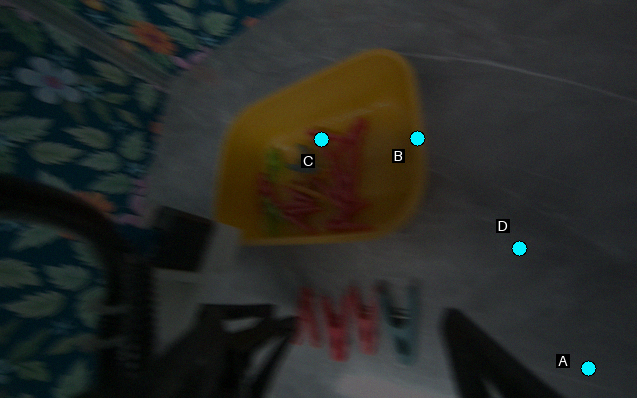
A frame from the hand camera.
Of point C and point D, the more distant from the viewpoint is point C.
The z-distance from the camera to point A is 5.7in.
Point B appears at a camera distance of 6.6in.
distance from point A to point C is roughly 11.1in
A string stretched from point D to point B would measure 4.5in.
